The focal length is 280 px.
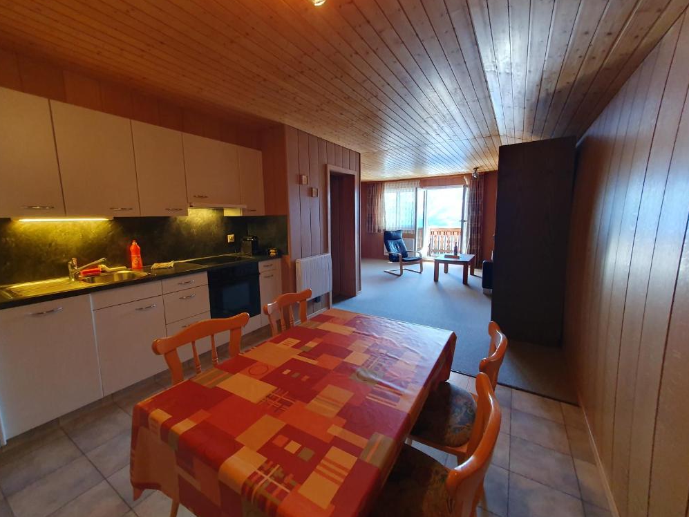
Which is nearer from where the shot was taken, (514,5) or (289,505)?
(289,505)

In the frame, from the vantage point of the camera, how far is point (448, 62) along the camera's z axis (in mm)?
1849

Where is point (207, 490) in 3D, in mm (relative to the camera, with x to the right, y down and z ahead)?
(-379, 644, 775)

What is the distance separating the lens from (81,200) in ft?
6.49

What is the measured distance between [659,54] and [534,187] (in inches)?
62.2

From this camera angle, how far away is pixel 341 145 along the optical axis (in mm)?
4070

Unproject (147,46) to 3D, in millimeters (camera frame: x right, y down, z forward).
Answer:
(-1183, -1275, 1670)

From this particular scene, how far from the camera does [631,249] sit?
136 cm

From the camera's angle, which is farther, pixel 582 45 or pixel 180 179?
pixel 180 179

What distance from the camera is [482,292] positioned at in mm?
4867

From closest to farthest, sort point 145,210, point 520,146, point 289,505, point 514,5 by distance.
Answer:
point 289,505 < point 514,5 < point 145,210 < point 520,146

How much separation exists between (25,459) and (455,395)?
2.46 metres

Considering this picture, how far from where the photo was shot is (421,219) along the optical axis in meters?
7.86

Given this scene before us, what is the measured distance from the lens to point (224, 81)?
2.09 m

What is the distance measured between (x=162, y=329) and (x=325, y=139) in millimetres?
2887

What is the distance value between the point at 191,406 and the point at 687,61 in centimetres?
220

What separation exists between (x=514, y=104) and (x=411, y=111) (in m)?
0.89

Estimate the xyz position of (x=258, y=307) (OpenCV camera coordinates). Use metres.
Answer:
(-0.96, 0.54, 3.11)

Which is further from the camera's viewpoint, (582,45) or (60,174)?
(60,174)

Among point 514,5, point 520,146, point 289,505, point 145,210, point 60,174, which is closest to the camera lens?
point 289,505

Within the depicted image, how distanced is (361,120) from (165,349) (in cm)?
274

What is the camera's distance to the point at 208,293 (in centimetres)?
261

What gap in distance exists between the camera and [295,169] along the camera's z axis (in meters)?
3.30
